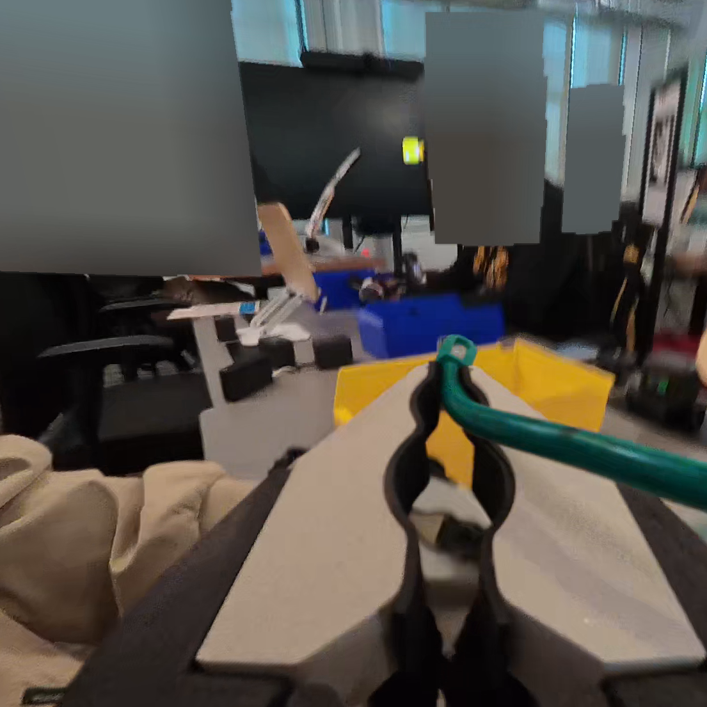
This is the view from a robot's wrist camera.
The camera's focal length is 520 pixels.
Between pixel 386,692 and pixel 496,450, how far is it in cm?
Between pixel 496,450 and pixel 386,692, the distance is 29.1 centimetres.
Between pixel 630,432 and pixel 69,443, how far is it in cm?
Between pixel 69,443 and pixel 630,432, the distance is 117.1 centimetres.
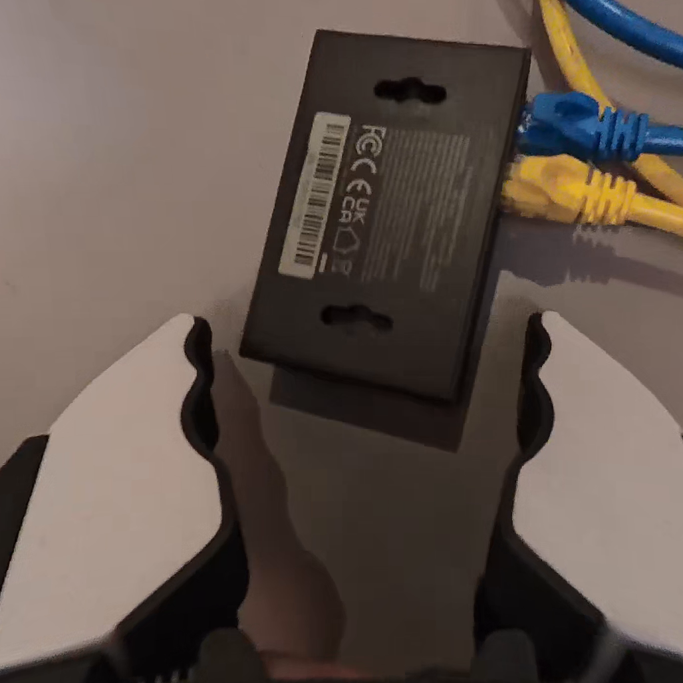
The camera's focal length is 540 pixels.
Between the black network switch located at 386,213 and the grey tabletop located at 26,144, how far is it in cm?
Between the grey tabletop located at 26,144 and the black network switch located at 386,213, the distance is 13.1 centimetres.
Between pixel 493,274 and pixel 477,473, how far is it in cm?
Between pixel 477,473 and pixel 493,274, the distance is 5.4 centimetres.
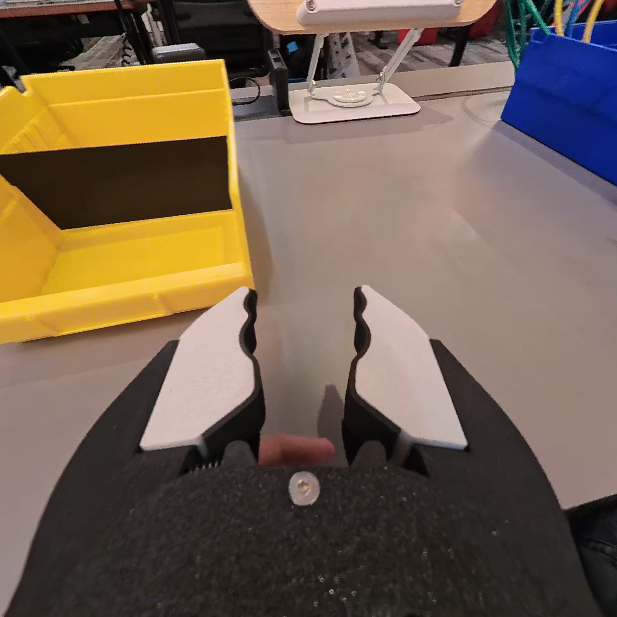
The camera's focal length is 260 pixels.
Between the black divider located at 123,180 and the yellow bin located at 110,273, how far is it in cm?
Between the yellow bin located at 110,273 and the black divider located at 123,180, the distance is 9.0 centimetres.
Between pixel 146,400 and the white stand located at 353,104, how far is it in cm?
Between the white stand located at 353,104 and pixel 146,400, the distance is 56.7 centimetres.
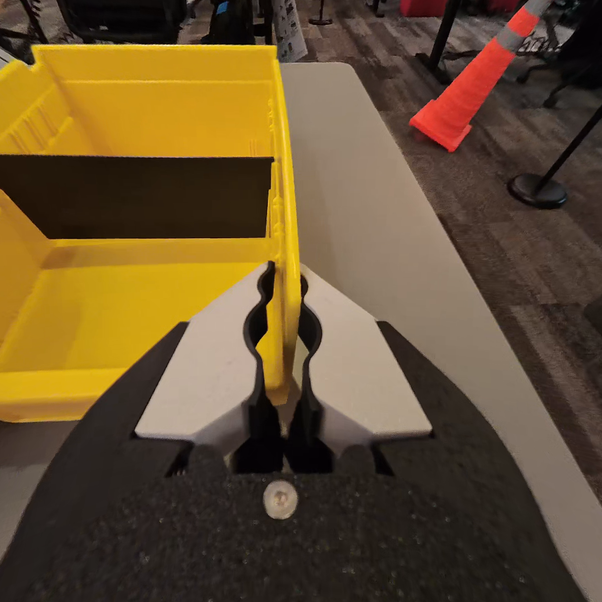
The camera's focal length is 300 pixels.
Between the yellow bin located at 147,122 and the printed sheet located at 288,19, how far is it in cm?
Between the printed sheet located at 288,19 and the yellow bin located at 147,122, the distance is 210.4 centimetres.
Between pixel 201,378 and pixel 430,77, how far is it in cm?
Between pixel 430,77 and pixel 201,378, the distance is 294.1 centimetres.
